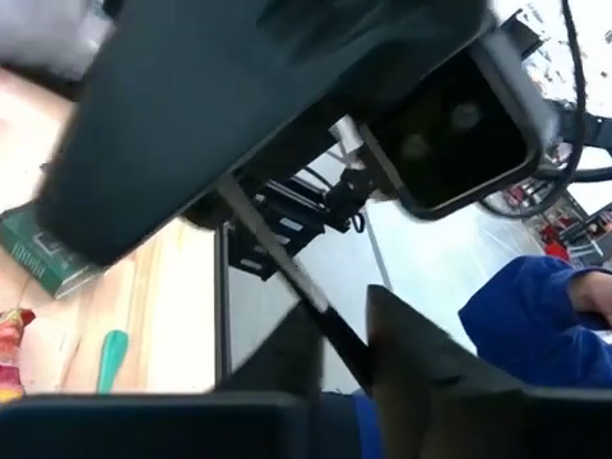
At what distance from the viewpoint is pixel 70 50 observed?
0.51 meters

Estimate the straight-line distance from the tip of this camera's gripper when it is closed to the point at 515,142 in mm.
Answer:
67

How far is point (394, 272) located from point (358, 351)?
260.3 cm

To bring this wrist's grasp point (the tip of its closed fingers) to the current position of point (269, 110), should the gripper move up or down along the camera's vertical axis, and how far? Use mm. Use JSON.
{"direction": "up", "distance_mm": 37}

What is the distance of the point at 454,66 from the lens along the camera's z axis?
0.384ft

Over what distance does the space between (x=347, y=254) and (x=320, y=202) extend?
1.68 metres

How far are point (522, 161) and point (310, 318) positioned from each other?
77 mm

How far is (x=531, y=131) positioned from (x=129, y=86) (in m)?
0.10

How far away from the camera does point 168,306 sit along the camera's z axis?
43.4cm

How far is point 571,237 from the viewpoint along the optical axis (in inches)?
150.31

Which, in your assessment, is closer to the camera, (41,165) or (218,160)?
(218,160)

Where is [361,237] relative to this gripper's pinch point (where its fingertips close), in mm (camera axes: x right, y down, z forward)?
(348, 34, 2565)

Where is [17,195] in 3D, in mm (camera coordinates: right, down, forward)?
(-284, -33, 399)

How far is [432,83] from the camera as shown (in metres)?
0.12

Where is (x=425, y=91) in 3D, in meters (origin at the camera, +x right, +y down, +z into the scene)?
(0.036, -0.041, 0.124)

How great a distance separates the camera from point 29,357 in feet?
1.04

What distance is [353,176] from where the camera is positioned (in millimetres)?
712

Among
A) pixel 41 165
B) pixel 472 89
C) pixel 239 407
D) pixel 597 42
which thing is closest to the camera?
pixel 239 407

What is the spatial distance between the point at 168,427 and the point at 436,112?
0.12m

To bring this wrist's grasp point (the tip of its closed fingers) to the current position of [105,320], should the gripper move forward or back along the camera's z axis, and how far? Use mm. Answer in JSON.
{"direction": "forward", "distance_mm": 268}

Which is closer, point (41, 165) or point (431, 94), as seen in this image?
point (431, 94)

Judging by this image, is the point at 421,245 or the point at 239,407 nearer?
the point at 239,407

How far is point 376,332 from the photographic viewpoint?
8.3 cm

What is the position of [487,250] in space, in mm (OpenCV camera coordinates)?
(1834, 213, 4184)

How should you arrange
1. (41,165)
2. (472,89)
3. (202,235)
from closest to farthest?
(472,89) → (41,165) → (202,235)

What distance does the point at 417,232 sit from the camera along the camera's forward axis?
3307 millimetres

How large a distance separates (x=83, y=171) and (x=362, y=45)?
49 millimetres
